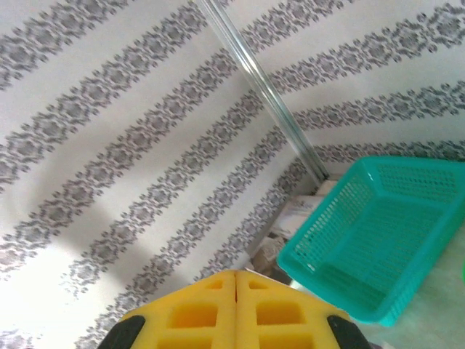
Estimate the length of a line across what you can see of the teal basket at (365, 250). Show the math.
Physical size ≈ 24.7 cm
Opposite edges: (333, 189), (435, 261)
Apparent size = √((435 - 333)² + (261 - 189)²) = 125 px
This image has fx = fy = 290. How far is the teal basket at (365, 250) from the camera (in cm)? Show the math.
Depth = focal length · physical size / apparent size = 290 · 24.7 / 125 = 57.3 cm
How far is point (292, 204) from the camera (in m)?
0.858
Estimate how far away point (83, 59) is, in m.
0.602
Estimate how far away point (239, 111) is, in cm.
80.6
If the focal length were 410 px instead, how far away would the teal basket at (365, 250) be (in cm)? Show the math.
Depth = focal length · physical size / apparent size = 410 · 24.7 / 125 = 81.0 cm
